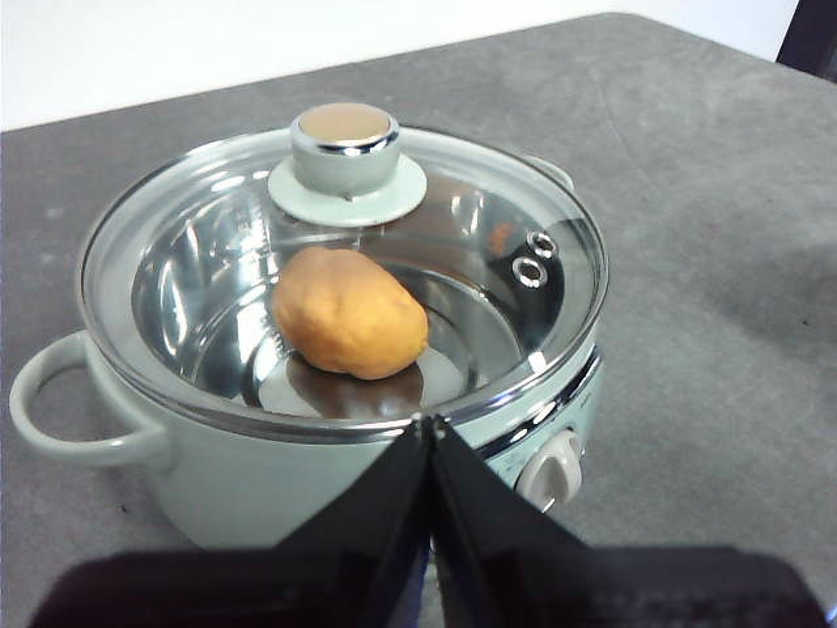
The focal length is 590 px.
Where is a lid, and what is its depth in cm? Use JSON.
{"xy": [498, 249], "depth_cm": 34.5}
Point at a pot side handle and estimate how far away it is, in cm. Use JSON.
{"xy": [144, 444], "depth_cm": 21.9}
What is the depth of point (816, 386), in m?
0.412
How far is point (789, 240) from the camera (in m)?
0.544
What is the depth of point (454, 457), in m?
0.107
